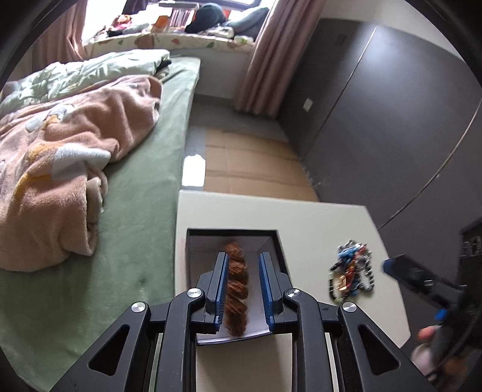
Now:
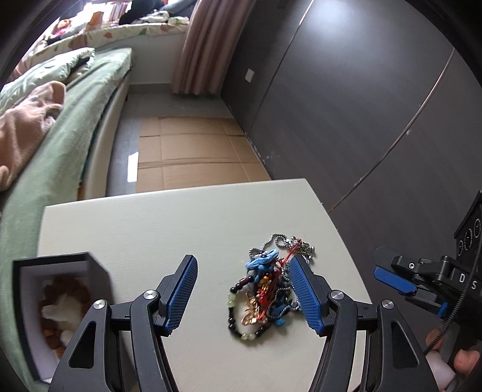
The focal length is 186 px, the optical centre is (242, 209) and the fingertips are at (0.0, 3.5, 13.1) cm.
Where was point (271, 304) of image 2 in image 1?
[352, 279]
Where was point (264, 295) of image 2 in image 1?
[351, 272]
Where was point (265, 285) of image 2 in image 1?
[352, 266]
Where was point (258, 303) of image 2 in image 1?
[346, 278]
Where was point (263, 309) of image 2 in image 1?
[348, 282]
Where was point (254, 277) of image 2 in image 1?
[345, 261]
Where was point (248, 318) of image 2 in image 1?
[340, 287]
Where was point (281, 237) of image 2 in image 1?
[353, 242]
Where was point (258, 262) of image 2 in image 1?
[349, 251]
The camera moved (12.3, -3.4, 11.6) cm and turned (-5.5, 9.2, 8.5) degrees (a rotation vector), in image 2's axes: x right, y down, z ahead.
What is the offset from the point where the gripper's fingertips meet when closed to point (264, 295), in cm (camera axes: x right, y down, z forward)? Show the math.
In image 1: (351, 272)
Lens distortion: noticeable, but triangulation still works here
Without the rotation = (351, 272) rotated by (5.5, -9.2, -8.5) degrees = (318, 236)
Shift in y = 236 - 295 = -59 px
Pixels from centre = 236 - 209 = 27 px
Depth = (focal length × move down - pixels from centre × move ahead) / shift = (186 × (-3.4) - 27 × 11.6) / (-59) = (-632.4 - 313.2) / (-59) = -945.6 / (-59) = 16.0 cm
Right of the camera ≈ 2.1 cm
Down from the camera ≈ 8.1 cm
From the fingertips = (right, down, depth) - fingertips = (2.1, 8.1, 16.0) - (0.0, 3.5, 13.1) = (2.1, 4.6, 2.9) cm
Between the fingers? no
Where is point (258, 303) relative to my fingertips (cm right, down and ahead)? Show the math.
In image 1: (346, 278)
Lens distortion: noticeable, but triangulation still works here
Without the rotation = (346, 278) rotated by (5.5, -9.2, -8.5) degrees = (314, 242)
Shift in y = 242 - 303 = -61 px
Pixels from centre = 242 - 209 = 33 px
Depth = (focal length × move down - pixels from centre × move ahead) / shift = (186 × (-3.4) - 33 × 11.6) / (-61) = (-632.4 - 382.8) / (-61) = -1015.2 / (-61) = 16.6 cm
Right of the camera ≈ 1.6 cm
Down from the camera ≈ 9.2 cm
From the fingertips = (right, down, depth) - fingertips = (1.6, 9.2, 16.6) - (0.0, 3.5, 13.1) = (1.6, 5.7, 3.5) cm
Between the fingers? no
